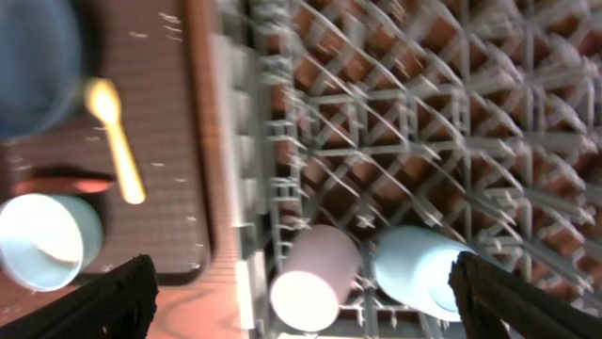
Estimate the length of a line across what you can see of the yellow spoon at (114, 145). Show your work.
Physical span ≈ 15.8 cm
Endpoints: (96, 78), (130, 203)
Span in the image = √((130 − 96)² + (203 − 78)²) = 130 px
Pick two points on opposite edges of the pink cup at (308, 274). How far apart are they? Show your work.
Physical span ≈ 6.0 cm
Endpoints: (285, 263), (347, 294)
Span in the image = √((347 − 285)² + (294 − 263)²) = 69 px
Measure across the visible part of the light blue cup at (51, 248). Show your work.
Physical span ≈ 12.1 cm
Endpoints: (51, 195), (51, 290)
Span in the image = 290 − 195 = 95 px
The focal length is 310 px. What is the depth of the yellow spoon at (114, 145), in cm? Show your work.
Distance from the camera = focal length × physical span ÷ span in the image = 310 × 15.8 ÷ 130 = 37.7 cm
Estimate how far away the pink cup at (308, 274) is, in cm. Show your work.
Distance from the camera = focal length × physical span ÷ span in the image = 310 × 6.0 ÷ 69 = 27.0 cm
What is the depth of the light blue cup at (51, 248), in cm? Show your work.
Distance from the camera = focal length × physical span ÷ span in the image = 310 × 12.1 ÷ 95 = 39.5 cm
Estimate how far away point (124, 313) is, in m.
0.082
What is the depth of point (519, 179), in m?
0.297
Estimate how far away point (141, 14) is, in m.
0.354
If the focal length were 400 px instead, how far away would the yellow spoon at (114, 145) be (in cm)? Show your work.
Distance from the camera = focal length × physical span ÷ span in the image = 400 × 15.8 ÷ 130 = 48.6 cm
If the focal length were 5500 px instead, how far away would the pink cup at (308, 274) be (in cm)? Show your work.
Distance from the camera = focal length × physical span ÷ span in the image = 5500 × 6.0 ÷ 69 = 478.3 cm
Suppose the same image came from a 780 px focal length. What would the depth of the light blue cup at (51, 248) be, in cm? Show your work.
Distance from the camera = focal length × physical span ÷ span in the image = 780 × 12.1 ÷ 95 = 99.3 cm
